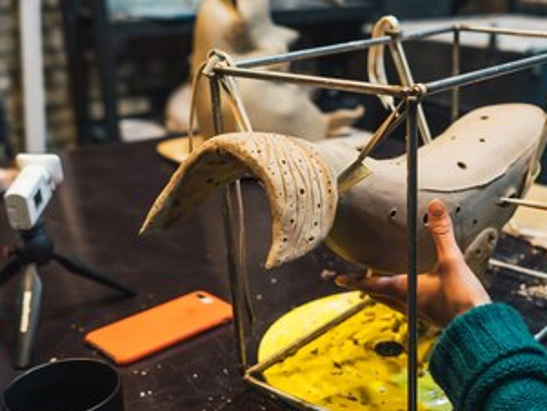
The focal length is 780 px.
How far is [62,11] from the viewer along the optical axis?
2.76 metres

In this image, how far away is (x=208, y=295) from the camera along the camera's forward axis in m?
0.99

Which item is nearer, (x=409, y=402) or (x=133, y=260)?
(x=409, y=402)

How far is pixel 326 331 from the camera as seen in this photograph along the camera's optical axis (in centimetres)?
83

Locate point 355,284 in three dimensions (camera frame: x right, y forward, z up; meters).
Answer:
(0.08, 0.74, -0.08)

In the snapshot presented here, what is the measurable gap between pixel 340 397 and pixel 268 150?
0.86 feet

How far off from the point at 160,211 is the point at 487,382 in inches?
11.7

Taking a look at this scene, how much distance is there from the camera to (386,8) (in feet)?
9.81

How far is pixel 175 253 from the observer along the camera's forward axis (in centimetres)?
114

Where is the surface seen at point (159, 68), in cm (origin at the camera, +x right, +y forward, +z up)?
(-43, 306, 52)

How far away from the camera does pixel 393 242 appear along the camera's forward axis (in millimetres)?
681

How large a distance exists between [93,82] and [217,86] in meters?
2.34

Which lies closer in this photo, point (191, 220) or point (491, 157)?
point (491, 157)

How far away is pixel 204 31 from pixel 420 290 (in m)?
0.97

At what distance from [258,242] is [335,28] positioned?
86.7 inches

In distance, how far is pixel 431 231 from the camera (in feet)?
2.20

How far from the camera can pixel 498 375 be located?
585 millimetres

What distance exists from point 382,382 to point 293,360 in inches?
3.9

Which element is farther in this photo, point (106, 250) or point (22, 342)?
point (106, 250)

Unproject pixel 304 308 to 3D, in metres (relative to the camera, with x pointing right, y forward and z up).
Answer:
(0.04, 0.89, -0.12)

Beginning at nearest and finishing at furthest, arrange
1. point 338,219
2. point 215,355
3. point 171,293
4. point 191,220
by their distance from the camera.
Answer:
point 338,219, point 215,355, point 171,293, point 191,220

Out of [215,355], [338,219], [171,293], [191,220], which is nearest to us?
[338,219]

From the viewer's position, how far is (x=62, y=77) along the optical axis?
115 inches
